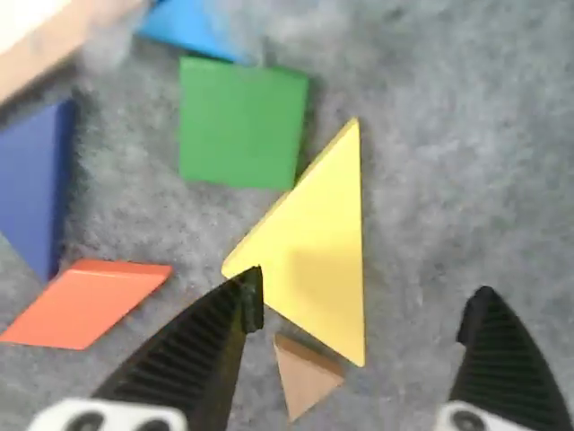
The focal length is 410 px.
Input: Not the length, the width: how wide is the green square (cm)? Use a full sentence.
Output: From the image, the width of the green square is estimated at 3.7cm.
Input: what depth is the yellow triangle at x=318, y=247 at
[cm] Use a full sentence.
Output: Looking through the camera, the yellow triangle at x=318, y=247 is about 14.0cm away.
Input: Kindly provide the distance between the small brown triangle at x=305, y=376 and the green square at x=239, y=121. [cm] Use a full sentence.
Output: Measured point to point, the small brown triangle at x=305, y=376 and the green square are 11.0cm apart.
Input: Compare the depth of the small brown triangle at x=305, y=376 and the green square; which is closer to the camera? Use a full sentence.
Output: Of the small brown triangle at x=305, y=376 and the green square, the shallower in depth is the green square.
